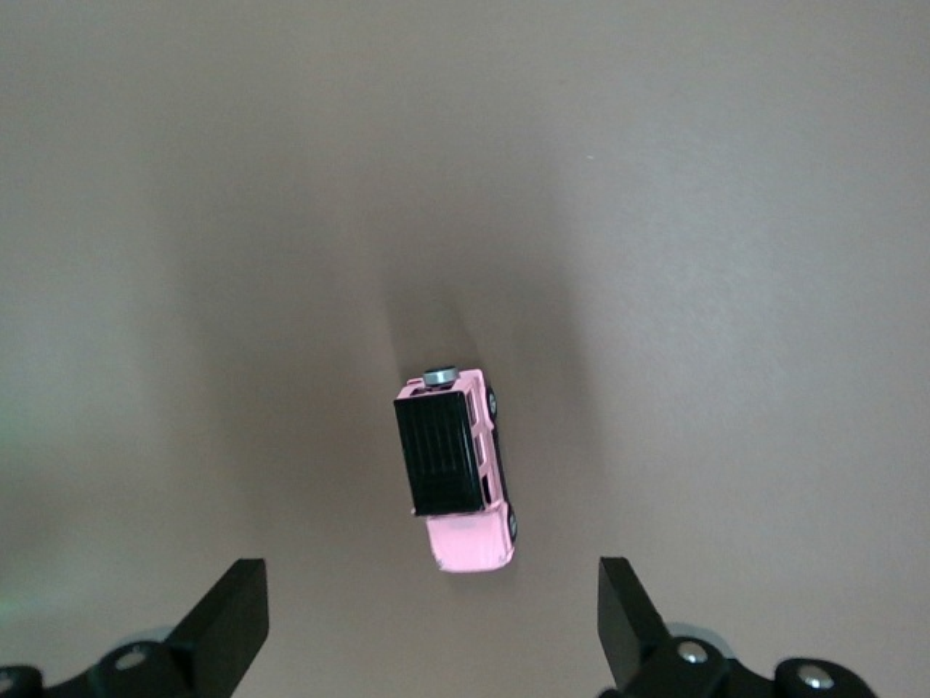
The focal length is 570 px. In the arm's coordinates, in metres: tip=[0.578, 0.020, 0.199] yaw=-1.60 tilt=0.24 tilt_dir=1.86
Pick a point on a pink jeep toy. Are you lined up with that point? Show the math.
Pink jeep toy: at (446, 407)
Where the gripper would land: (527, 400)
Error right in the picture ≈ -0.037 m
Error up in the picture ≈ 0.009 m
Picture right, in the arm's axes = (cos(yaw), sin(yaw)) = (cos(-1.60), sin(-1.60)) = (-0.029, -1.000)
Picture up, in the arm's axes = (-sin(yaw), cos(yaw)) = (1.000, -0.029)
Move = error right × picture right + error up × picture up = -0.037 × (-0.029, -1.000) + 0.009 × (1.000, -0.029) = (0.010, 0.037) m
Goal = tip + move = (0.578, 0.020) + (0.010, 0.037) = (0.588, 0.057) m
Distance to move = √(0.010² + 0.037²) = 0.038 m
Lined up (within 0.02 m)? 0.038 ≥ 0.02, so no
